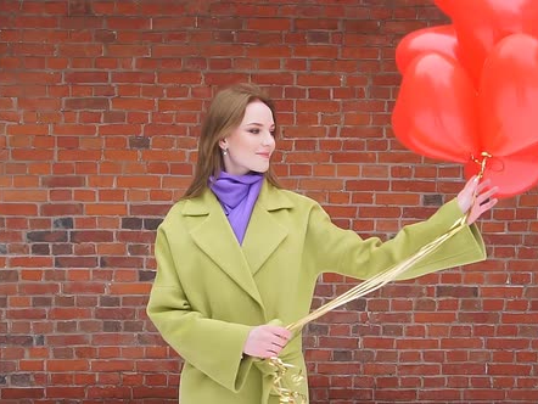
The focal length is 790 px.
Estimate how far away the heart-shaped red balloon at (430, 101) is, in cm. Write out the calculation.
Edges: (435, 52), (435, 158)
True span: about 28.3 cm
Span in the image = 158 - 52 = 106 px
Depth = focal length * true span / span in the image = 790 * 28.3 / 106 = 210.9 cm
